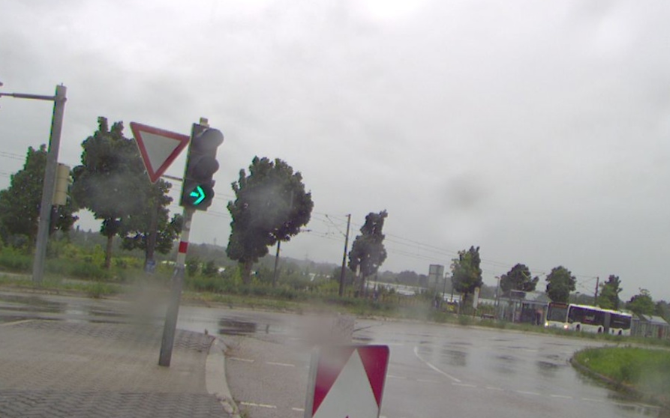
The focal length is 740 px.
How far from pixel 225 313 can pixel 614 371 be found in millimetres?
11679

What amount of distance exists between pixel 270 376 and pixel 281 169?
4096cm

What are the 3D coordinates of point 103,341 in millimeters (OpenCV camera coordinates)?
(-3742, 2087, 12161)

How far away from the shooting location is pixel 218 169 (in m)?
10.3

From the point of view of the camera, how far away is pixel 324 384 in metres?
11.0

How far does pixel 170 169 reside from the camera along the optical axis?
10.4 m

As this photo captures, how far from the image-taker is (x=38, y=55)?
921 centimetres

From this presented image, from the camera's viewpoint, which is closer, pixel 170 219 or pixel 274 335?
pixel 274 335

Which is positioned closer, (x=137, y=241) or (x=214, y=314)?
(x=214, y=314)

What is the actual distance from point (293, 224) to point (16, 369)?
43.7 metres

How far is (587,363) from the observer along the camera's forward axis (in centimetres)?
2108

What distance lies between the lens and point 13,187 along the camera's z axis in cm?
5749

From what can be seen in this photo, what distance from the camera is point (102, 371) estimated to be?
361 inches

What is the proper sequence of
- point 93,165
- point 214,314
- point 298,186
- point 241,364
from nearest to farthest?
point 241,364 < point 214,314 < point 93,165 < point 298,186

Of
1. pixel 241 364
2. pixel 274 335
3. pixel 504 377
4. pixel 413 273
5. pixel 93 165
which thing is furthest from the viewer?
pixel 93 165

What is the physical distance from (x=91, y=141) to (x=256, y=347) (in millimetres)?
31767

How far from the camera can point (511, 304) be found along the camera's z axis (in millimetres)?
76313

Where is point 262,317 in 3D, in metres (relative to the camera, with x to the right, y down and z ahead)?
(-2.27, 3.35, 23.42)

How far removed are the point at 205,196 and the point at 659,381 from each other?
41.5ft

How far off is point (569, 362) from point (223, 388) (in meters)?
17.9

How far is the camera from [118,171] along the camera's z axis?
4383cm

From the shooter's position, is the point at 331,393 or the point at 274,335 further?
the point at 274,335

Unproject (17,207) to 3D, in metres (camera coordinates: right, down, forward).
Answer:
(-23.49, -0.01, 57.14)
